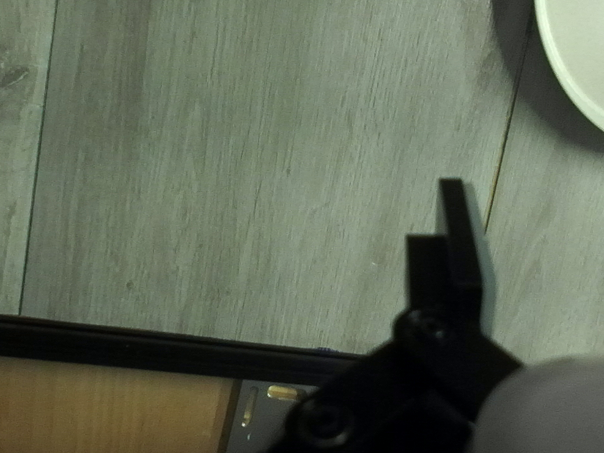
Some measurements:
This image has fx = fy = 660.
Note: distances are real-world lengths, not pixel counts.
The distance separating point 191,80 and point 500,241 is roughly 25 cm.
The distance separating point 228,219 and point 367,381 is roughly 37 cm.
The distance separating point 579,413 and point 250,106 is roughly 40 cm.
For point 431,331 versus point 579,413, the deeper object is point 431,331.
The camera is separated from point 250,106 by 45 cm.
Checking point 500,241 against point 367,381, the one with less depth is point 367,381.
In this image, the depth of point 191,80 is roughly 44 cm.
